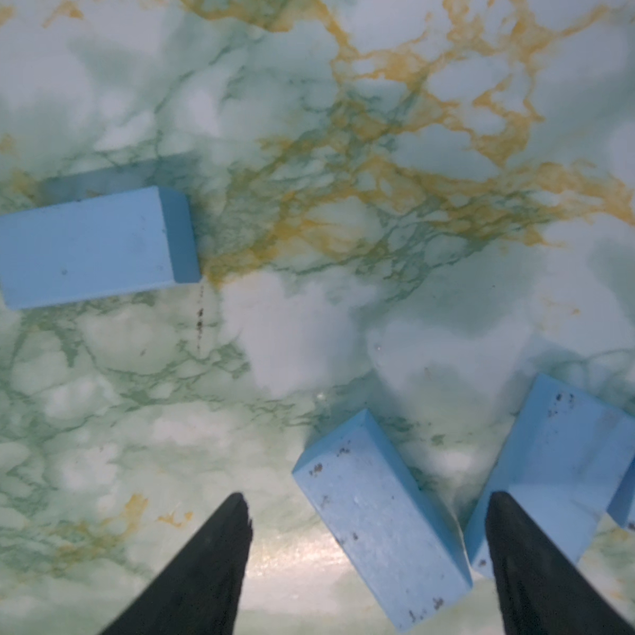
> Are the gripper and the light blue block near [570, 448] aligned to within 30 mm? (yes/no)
no
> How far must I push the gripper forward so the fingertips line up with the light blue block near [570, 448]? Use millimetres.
15 mm
